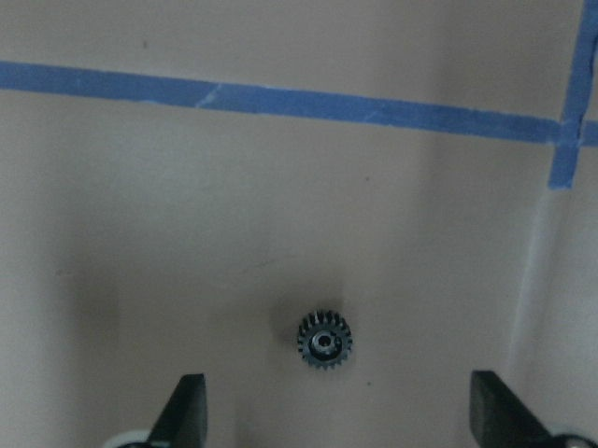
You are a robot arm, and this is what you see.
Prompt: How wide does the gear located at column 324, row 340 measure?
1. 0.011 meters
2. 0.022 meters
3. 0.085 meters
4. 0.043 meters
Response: 2.

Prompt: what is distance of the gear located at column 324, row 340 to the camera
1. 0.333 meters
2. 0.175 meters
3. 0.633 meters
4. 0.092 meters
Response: 2.

